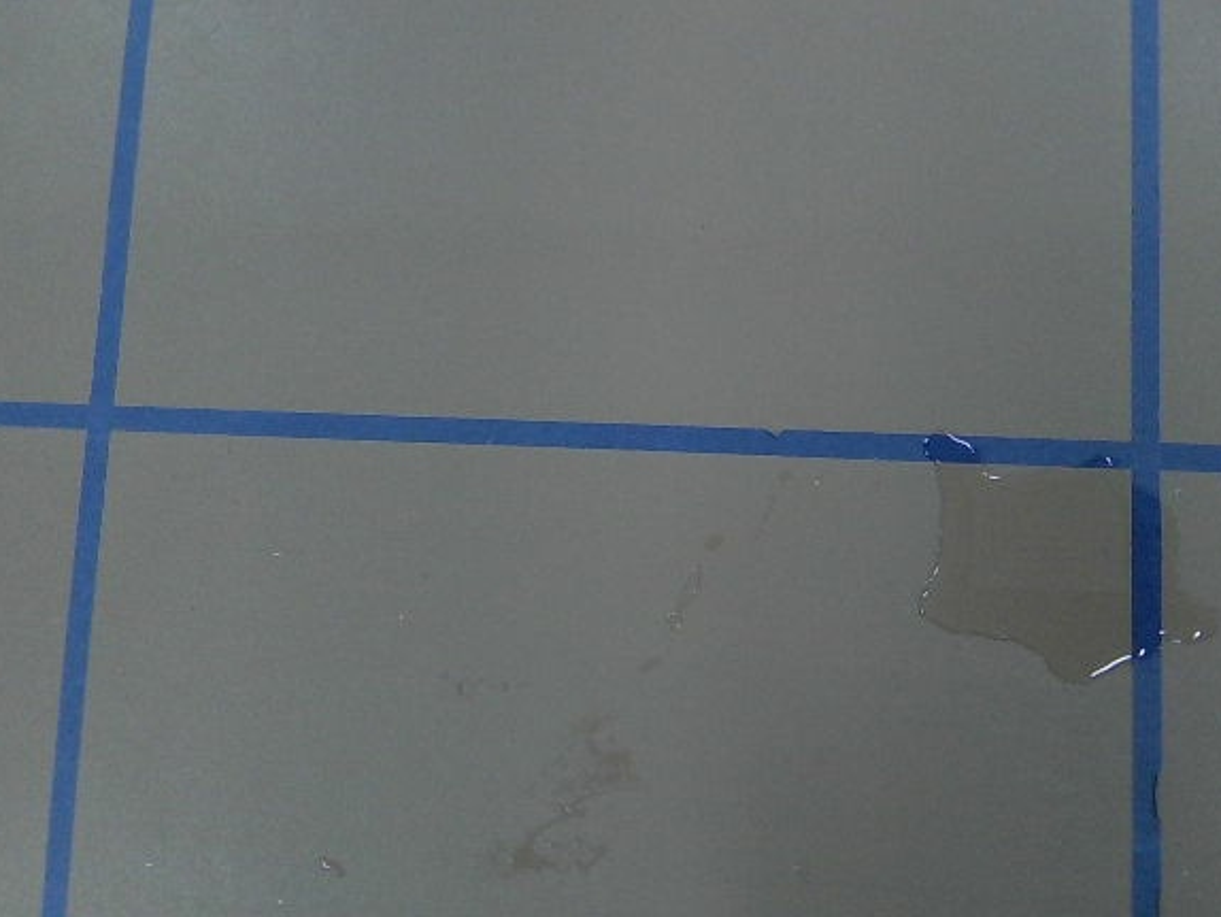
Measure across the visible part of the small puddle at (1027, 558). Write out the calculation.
Real size ≈ 6.6 cm
Endpoints: (938, 555), (1127, 563)
Apparent size = √((1127 − 938)² + (563 − 555)²) = 189 px
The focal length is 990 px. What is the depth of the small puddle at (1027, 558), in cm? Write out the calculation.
Distance from the camera = focal length × real size ÷ apparent size = 990 × 6.6 ÷ 189 = 34.6 cm
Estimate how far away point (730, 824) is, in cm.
35.7
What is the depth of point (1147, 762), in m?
0.346
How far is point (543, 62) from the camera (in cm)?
38.8
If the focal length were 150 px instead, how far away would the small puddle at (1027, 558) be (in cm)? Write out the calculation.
Distance from the camera = focal length × real size ÷ apparent size = 150 × 6.6 ÷ 189 = 5.2 cm
